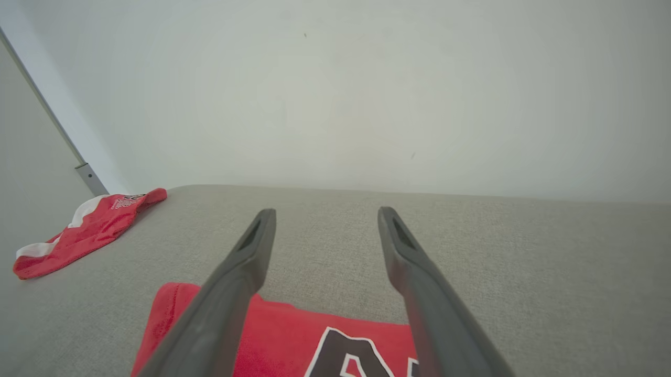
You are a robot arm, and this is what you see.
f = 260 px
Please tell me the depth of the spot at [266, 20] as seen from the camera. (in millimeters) about 470 mm
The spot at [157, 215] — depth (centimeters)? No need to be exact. about 46 cm
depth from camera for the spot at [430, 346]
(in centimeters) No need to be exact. about 6 cm
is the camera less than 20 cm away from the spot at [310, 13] no
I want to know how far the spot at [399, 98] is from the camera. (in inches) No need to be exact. about 18 in
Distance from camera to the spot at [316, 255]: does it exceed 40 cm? no
